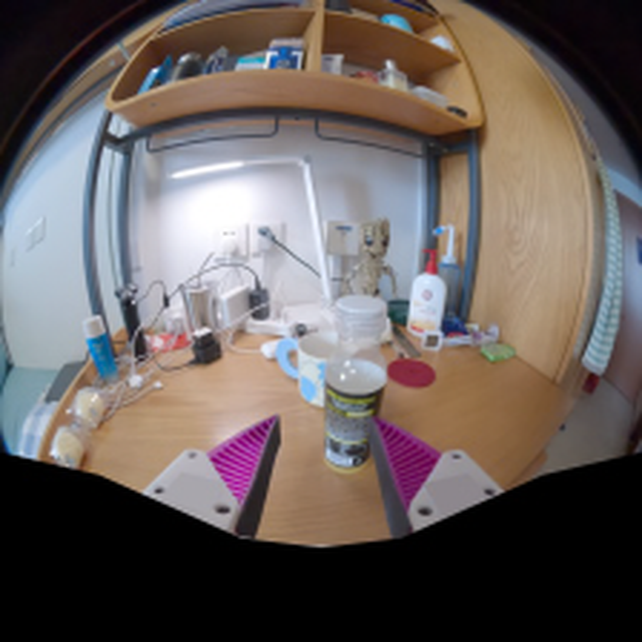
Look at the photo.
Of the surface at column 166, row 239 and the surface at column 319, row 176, the surface at column 319, row 176 is higher.
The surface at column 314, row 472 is 0.0 centimeters above the table.
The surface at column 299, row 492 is 0.0 centimeters above the table.
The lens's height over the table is 24.2 centimeters.
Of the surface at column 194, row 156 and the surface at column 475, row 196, the surface at column 194, row 156 is higher.
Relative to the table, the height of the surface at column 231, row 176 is 37.0 centimeters.
